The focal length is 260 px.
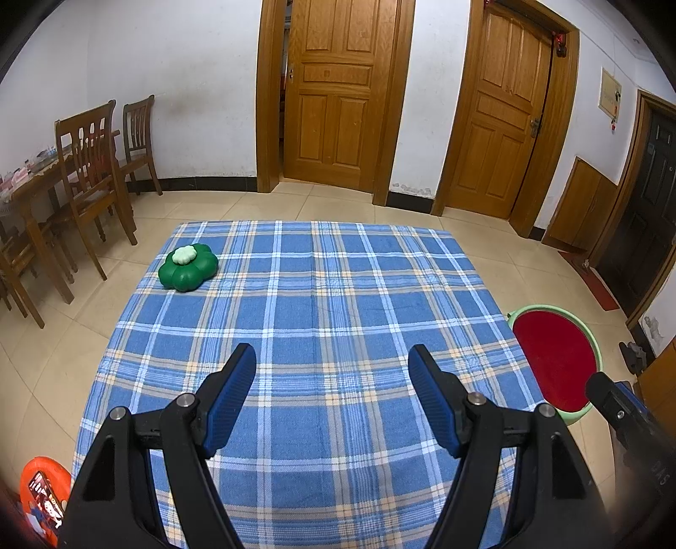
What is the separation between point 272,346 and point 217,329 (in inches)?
2.91

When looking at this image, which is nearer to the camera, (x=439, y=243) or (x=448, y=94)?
(x=439, y=243)

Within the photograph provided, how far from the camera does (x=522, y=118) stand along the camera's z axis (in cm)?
138.1

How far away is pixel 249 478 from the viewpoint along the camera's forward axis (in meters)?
0.17

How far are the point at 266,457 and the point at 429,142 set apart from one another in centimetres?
183.7

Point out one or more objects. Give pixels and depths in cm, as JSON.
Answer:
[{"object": "blue plaid cloth", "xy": [338, 295], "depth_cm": 34.5}]

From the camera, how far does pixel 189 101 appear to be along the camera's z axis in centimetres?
138.3

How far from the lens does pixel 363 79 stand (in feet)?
4.72

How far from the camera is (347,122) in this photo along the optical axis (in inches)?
66.64

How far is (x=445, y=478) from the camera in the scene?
17.2cm

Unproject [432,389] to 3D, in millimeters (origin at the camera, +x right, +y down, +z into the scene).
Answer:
(35, 40, 84)

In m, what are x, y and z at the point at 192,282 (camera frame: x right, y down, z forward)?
(-0.196, 0.004, 0.320)

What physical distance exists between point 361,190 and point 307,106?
82.1 centimetres

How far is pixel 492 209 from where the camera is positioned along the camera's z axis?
1972 millimetres

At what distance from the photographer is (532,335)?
1.254 feet

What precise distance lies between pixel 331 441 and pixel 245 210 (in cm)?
170.8

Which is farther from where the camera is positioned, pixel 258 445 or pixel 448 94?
pixel 448 94

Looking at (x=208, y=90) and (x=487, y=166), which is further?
(x=487, y=166)
